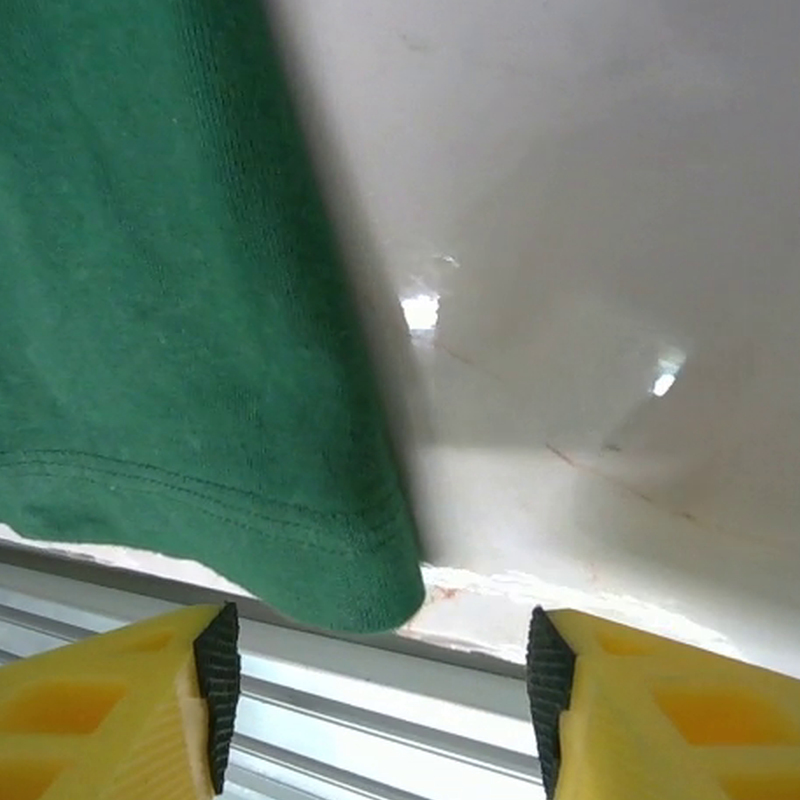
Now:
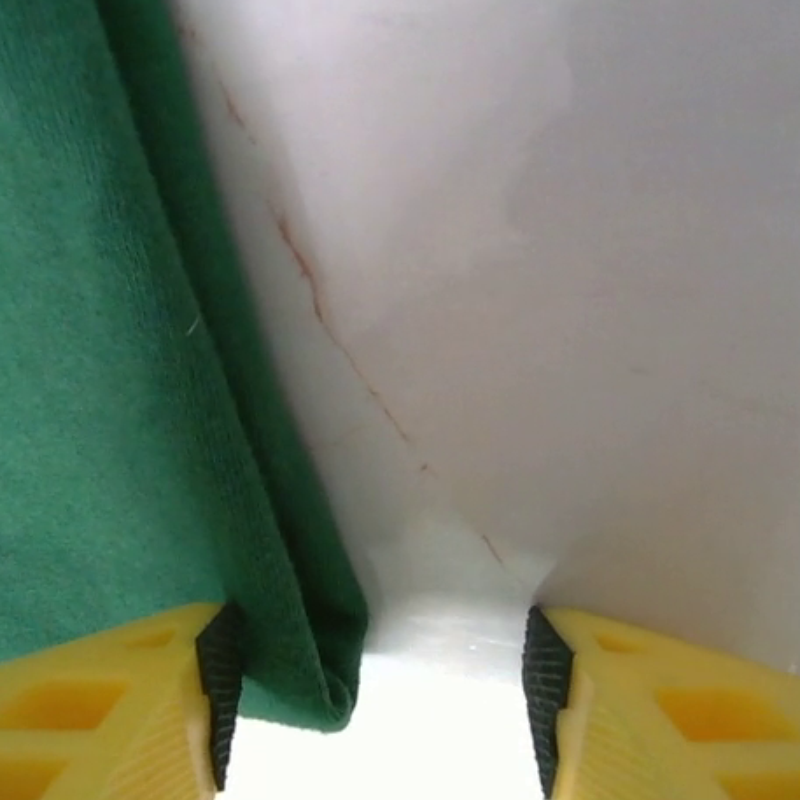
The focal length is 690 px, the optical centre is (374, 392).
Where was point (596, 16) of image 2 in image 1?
out of view
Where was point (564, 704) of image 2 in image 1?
on the gripper
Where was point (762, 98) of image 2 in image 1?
out of view
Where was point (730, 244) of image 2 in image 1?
out of view
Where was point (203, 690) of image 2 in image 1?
on the gripper
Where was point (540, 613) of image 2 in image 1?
on the gripper
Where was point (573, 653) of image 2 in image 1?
on the gripper
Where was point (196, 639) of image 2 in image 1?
on the gripper
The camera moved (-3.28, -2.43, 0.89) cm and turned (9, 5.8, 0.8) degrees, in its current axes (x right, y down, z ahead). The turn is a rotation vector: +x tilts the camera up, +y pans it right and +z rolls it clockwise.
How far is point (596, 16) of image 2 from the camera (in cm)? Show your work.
In image 1: out of view, so can't triangulate
Depth by eye ≈ 6.2 cm
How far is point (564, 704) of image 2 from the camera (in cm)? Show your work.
In image 1: it moves with the camera, so can't triangulate
Depth by eye ≈ 7.7 cm
